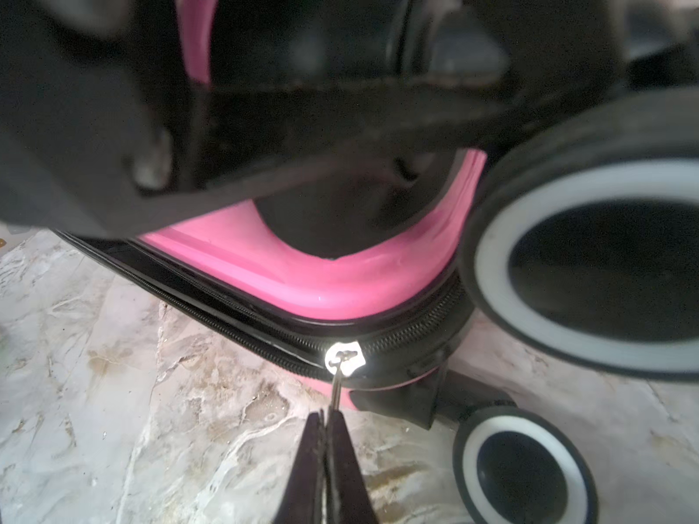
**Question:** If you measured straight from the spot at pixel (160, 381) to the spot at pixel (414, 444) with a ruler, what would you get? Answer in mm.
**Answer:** 218 millimetres

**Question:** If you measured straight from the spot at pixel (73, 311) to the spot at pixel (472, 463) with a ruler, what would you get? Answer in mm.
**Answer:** 429 millimetres

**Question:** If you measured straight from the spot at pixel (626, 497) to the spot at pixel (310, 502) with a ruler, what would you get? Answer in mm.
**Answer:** 198 millimetres

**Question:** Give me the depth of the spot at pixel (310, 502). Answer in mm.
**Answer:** 61 millimetres

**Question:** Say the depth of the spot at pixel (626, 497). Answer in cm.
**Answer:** 17 centimetres

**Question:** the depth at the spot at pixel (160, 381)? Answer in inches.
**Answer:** 10 inches

